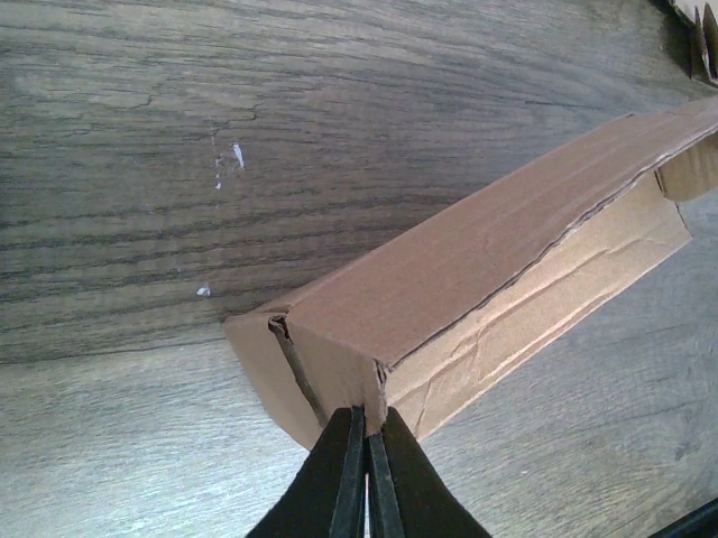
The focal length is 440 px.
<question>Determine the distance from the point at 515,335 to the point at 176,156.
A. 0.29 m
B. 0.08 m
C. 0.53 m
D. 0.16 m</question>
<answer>D.</answer>
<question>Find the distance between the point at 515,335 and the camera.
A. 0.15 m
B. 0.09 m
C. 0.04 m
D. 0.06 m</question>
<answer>A.</answer>
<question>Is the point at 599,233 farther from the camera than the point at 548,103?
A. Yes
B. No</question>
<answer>B.</answer>
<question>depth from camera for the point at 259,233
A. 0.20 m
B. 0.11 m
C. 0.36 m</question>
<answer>A.</answer>
